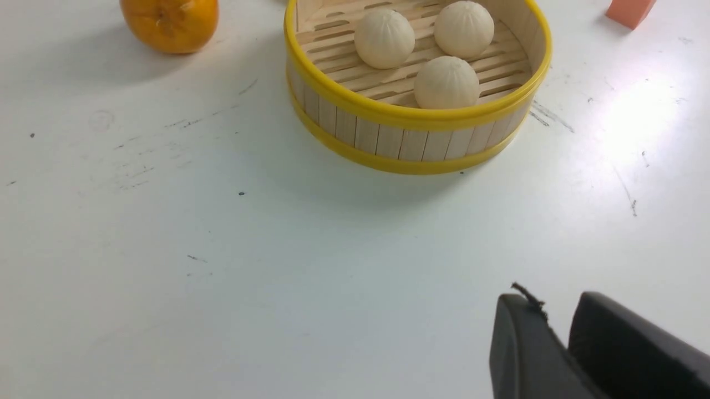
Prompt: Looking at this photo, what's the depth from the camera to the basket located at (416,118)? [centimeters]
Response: 35.8 cm

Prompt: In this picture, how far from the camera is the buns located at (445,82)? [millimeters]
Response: 381 mm

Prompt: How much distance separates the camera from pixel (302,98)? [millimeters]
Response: 414 mm

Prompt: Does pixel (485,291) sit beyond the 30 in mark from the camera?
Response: No

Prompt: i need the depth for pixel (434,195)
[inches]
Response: 15.8 in

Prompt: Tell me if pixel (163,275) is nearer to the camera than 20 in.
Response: Yes

